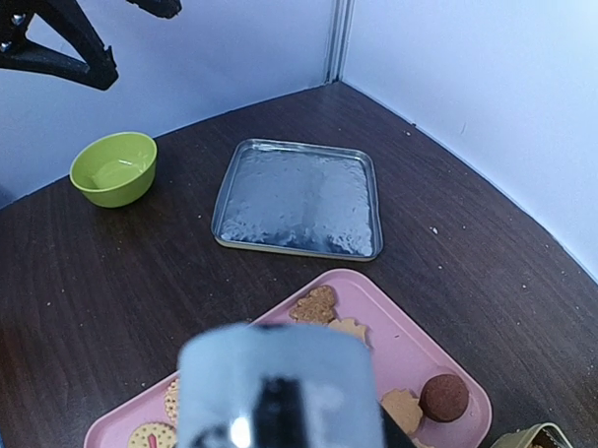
If the camera rolled a full turn around its lens axis, which side of the image would the green bowl at (112, 171) be on, left or right?
[A] left
[B] right
A

For a narrow frame that holds only half the photo, left or right, which half should go in so the part of the pink tray at (406, 356) is included?
[A] left
[B] right
B

After spinning the image half a turn, is the pink tray at (406, 356) on the right-hand side?
[A] no
[B] yes
A

